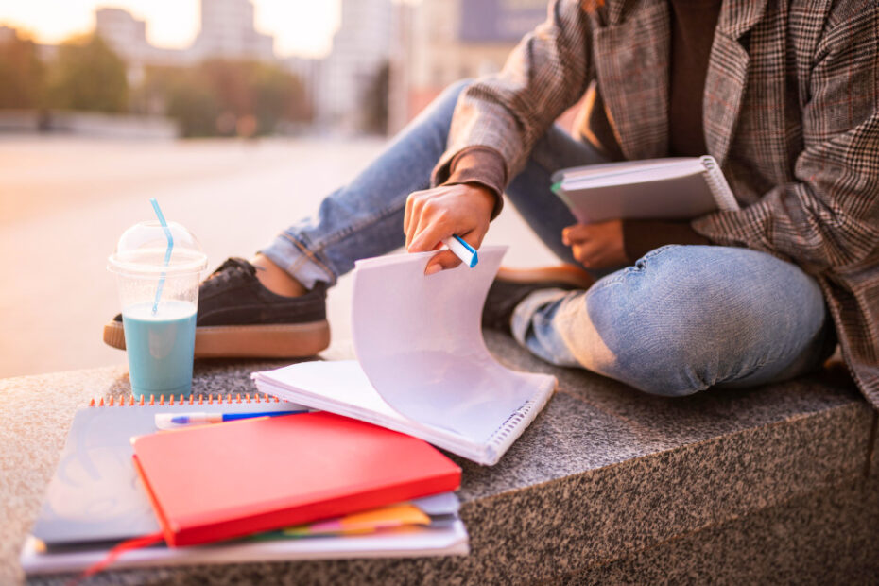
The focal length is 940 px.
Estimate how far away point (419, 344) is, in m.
0.708
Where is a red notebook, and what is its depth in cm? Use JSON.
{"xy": [281, 474], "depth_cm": 59.8}
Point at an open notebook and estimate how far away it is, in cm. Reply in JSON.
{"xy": [422, 360], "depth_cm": 71.2}
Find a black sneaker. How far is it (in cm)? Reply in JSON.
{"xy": [249, 318], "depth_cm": 85.5}
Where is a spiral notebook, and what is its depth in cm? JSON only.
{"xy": [126, 508], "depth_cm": 57.5}
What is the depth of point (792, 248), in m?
0.820
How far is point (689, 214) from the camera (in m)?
0.879
